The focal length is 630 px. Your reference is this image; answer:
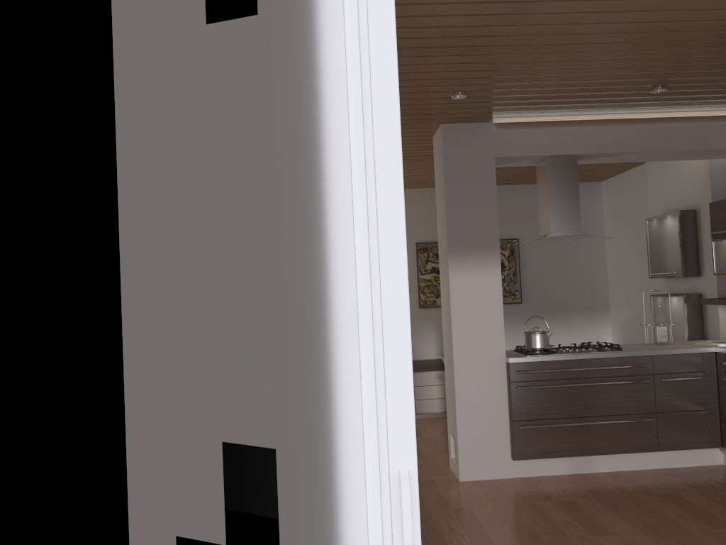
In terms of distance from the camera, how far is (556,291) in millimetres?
7785

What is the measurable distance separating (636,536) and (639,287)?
13.2 ft

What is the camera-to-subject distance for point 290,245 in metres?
1.26

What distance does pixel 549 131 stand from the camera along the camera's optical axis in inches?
191

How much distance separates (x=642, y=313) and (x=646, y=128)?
109 inches

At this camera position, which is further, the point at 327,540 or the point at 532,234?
the point at 532,234

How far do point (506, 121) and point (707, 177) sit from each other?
2011 millimetres

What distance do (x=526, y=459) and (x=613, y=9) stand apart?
3.12 m

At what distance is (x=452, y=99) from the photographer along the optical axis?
4.21 m

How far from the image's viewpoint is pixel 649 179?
6413 millimetres

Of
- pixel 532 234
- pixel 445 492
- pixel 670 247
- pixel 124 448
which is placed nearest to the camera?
pixel 124 448

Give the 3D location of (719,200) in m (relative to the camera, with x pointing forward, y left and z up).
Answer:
(5.41, -3.06, 0.62)

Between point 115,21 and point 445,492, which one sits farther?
point 445,492

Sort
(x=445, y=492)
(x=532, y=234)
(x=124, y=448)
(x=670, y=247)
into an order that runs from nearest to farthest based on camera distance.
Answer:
(x=124, y=448), (x=445, y=492), (x=670, y=247), (x=532, y=234)

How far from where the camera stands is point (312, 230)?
1.26 meters

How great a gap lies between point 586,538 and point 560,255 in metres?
4.74

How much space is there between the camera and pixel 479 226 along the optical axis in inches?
188

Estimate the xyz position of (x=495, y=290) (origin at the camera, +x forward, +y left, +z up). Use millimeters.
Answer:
(4772, -1009, -137)

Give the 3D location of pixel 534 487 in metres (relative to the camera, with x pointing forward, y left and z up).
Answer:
(4.49, -1.22, -1.53)

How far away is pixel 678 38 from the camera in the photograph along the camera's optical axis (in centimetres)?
333

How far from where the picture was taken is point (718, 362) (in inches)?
186

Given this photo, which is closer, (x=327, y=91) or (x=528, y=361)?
(x=327, y=91)

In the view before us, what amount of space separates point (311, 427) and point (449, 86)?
3.12m
